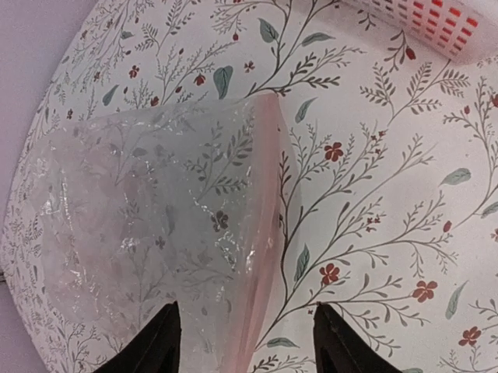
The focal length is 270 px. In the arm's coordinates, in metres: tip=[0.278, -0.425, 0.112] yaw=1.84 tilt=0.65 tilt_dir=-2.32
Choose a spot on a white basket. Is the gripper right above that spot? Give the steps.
White basket: at (457, 33)
Spot straight below the gripper: (298, 265)
Gap right in the image ≈ 0.115 m
Gap up in the image ≈ 0.139 m
Image right, in the arm's axes = (cos(yaw), sin(yaw)) = (cos(1.84), sin(1.84)) = (-0.266, 0.964)
Image up, in the arm's axes = (-sin(yaw), cos(yaw)) = (-0.964, -0.266)
Move = gap right * image right + gap up * image up = 0.115 * (-0.266, 0.964) + 0.139 * (-0.964, -0.266) = (-0.165, 0.074) m
Goal = tip + move = (0.278, -0.425) + (-0.165, 0.074) = (0.113, -0.351) m
Length of the move = sqrt((-0.165)^2 + 0.074^2) = 0.181 m
Lined up (within 0.02 m)? 0.181 >= 0.02, so no
